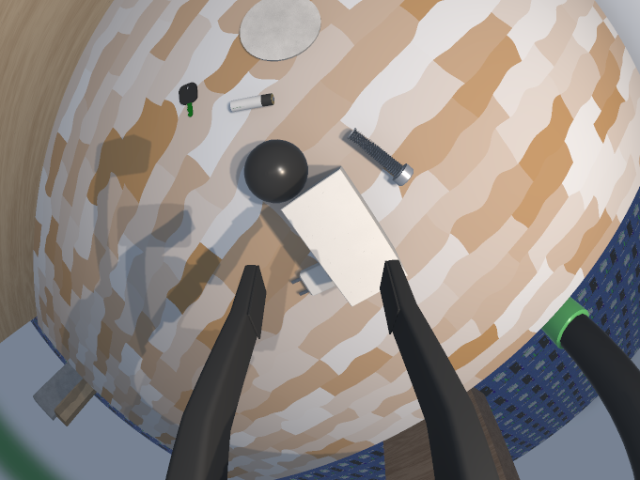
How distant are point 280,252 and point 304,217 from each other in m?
0.115

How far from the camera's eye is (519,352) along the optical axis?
1.449 metres

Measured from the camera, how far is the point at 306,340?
368mm

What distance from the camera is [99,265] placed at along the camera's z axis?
0.377 m

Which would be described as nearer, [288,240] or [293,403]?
[288,240]

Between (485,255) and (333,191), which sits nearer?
(333,191)

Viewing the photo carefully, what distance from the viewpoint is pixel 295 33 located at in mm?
238

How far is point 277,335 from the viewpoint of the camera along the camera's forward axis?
14.61 inches

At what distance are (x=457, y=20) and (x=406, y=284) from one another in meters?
0.333

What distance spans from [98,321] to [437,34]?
801mm

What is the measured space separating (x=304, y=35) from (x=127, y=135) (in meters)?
0.286

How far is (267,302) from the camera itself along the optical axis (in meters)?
0.354

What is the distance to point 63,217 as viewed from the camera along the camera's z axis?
35.7 centimetres

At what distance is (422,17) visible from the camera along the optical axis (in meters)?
0.219

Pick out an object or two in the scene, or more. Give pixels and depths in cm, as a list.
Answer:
- key (188,96): 27.2 cm
- coaster (280,27): 23.7 cm
- battery (252,102): 26.1 cm
- bolt (383,158): 26.4 cm
- ball (275,171): 23.2 cm
- plug (315,280): 31.9 cm

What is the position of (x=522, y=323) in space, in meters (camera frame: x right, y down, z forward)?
(0.332, 0.140, 0.331)

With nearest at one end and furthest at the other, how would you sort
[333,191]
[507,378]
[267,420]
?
1. [333,191]
2. [267,420]
3. [507,378]

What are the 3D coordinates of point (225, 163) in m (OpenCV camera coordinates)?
(-0.116, -0.093, 0.299)
